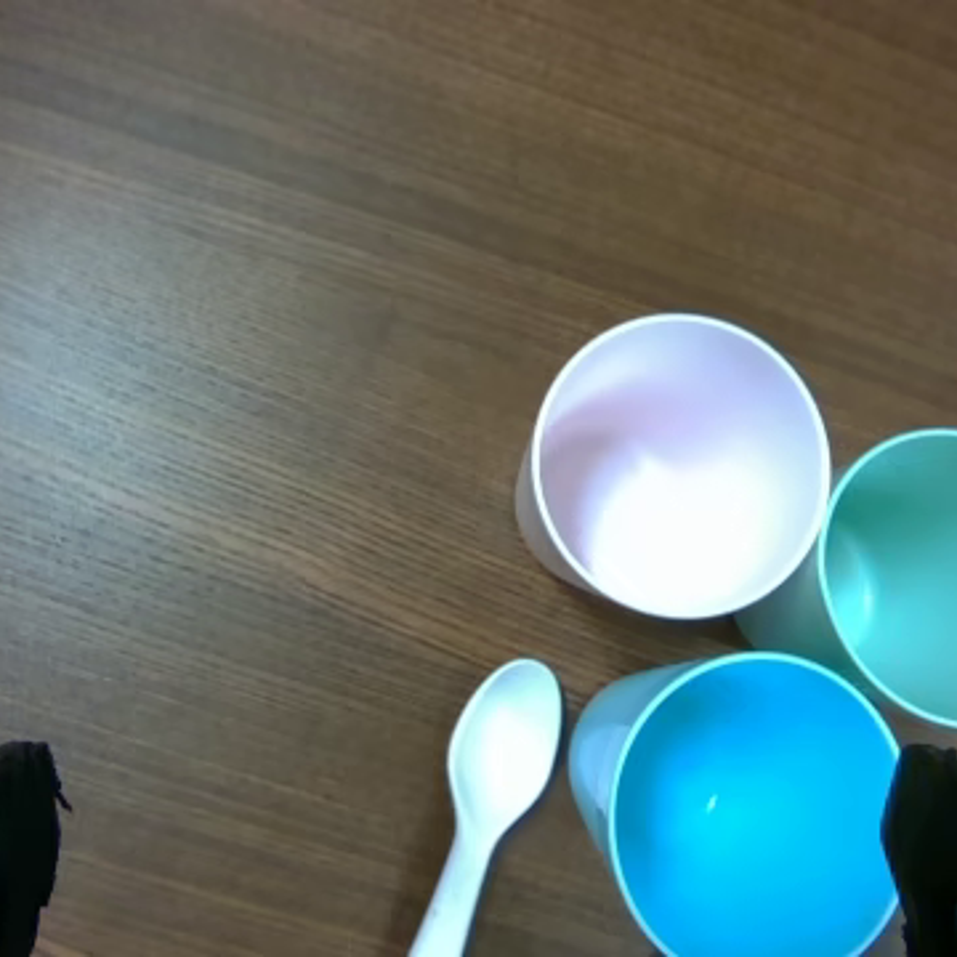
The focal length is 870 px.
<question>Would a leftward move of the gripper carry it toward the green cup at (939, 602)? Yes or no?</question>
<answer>No</answer>
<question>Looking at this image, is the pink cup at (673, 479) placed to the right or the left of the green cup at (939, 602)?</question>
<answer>Left</answer>
